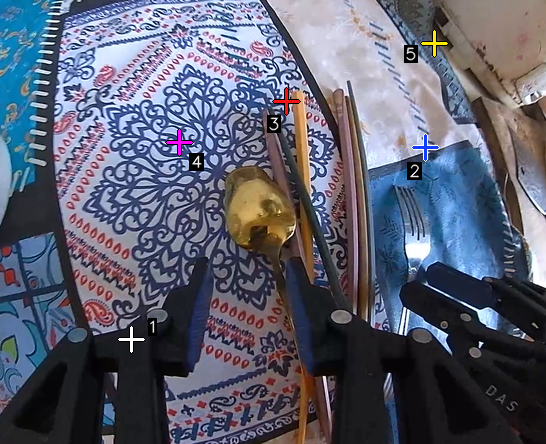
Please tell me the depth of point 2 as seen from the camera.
Seen from the camera, point 2 lies at a depth of 19.6cm.

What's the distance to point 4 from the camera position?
Measured from the camera, point 4 is 13.7cm away.

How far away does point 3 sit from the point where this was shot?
The z-distance from the camera to point 3 is 16.1cm.

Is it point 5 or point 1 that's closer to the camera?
Of point 5 and point 1, the lower depth value goes to point 1.

